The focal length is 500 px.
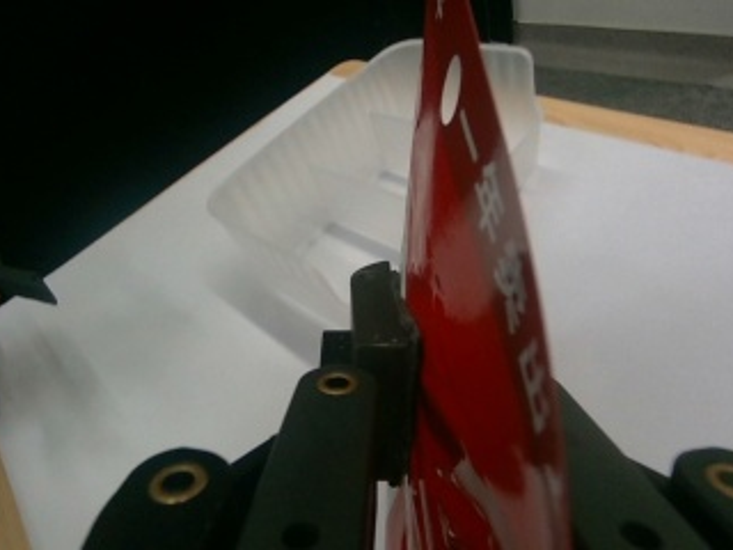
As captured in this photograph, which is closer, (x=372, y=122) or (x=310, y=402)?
(x=310, y=402)

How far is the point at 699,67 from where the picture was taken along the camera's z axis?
4.629 feet

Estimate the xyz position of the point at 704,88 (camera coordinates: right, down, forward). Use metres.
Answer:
(0.926, -0.513, 1.377)

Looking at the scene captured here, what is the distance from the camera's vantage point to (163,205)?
527 mm

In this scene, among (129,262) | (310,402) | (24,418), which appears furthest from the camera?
(129,262)

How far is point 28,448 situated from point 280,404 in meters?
0.200

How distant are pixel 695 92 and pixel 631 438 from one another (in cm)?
147.9

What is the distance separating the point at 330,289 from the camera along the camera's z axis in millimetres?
288

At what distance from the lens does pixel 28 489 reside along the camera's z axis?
0.335m

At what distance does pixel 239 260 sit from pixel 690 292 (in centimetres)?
33.3

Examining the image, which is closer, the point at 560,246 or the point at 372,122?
the point at 560,246

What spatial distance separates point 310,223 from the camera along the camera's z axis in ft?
1.351

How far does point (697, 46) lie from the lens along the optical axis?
1.449 meters

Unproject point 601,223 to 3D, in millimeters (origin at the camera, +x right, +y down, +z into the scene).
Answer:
(164, -36, 351)

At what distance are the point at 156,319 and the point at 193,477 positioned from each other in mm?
385

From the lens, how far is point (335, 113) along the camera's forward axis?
40.1 cm

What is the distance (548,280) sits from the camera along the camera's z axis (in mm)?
333
